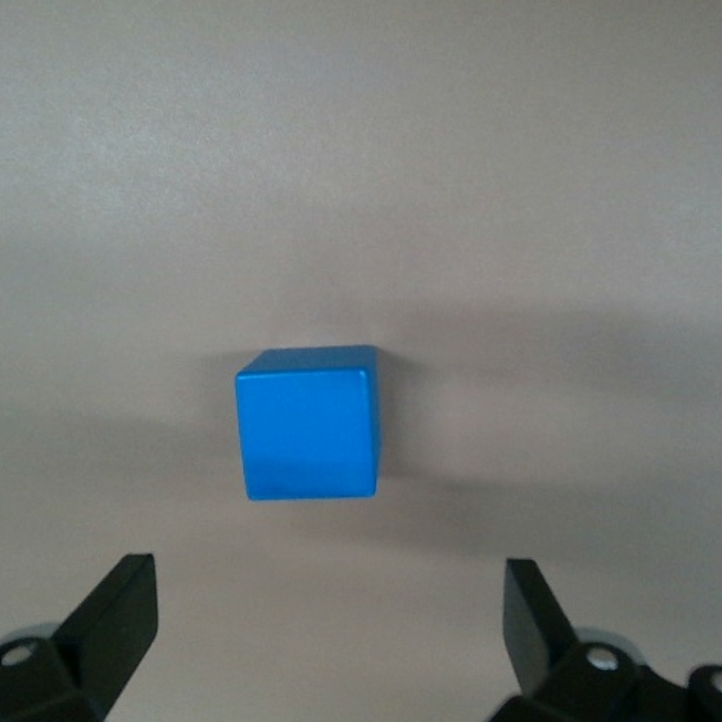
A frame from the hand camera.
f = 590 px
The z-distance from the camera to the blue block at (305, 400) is 213 millimeters.
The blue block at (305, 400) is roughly 50 millimeters across.
